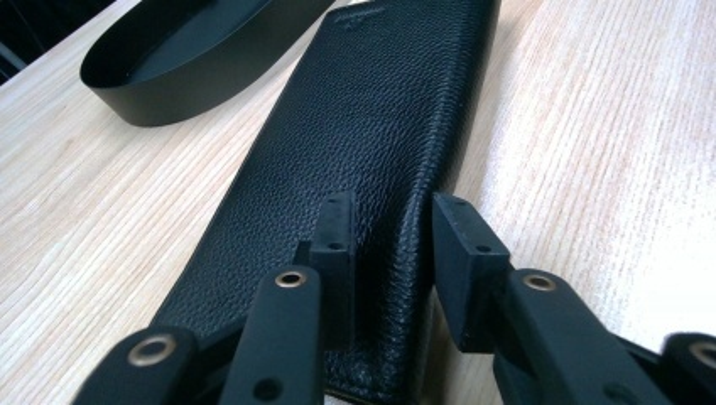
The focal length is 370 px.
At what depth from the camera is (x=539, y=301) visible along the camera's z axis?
6.3 centimetres

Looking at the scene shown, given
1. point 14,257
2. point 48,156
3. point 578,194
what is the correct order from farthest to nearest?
point 48,156 → point 14,257 → point 578,194

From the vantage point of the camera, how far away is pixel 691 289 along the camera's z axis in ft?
0.31

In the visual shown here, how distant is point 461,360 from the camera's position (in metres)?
0.10

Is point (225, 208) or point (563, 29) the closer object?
point (225, 208)

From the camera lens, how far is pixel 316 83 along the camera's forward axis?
0.17 m

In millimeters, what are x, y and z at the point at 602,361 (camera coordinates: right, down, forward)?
(33, 22, 50)

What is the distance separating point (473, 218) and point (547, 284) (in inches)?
0.85

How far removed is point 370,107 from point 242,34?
12.0 cm

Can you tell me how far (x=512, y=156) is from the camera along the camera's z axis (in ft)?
0.45

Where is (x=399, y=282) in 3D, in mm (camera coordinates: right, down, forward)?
(10, 19, 88)

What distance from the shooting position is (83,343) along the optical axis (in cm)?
14.8

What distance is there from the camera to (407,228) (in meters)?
0.09

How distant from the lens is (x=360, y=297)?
88 mm

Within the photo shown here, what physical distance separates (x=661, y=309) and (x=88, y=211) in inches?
10.00

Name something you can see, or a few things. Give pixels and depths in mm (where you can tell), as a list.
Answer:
- black tray [181,58]
- wallet [372,127]: 128 mm

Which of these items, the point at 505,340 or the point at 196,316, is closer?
the point at 505,340

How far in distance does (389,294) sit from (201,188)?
0.13 metres
